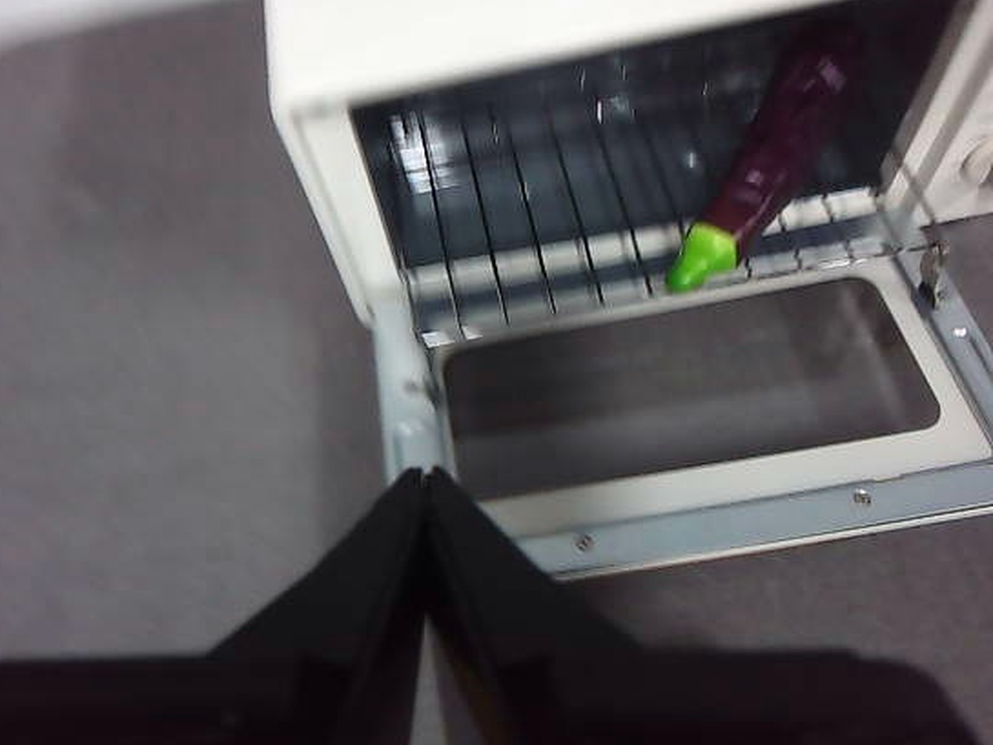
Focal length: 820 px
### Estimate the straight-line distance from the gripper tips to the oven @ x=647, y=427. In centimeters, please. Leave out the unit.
34.1

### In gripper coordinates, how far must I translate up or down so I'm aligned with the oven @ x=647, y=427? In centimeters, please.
down 13.3

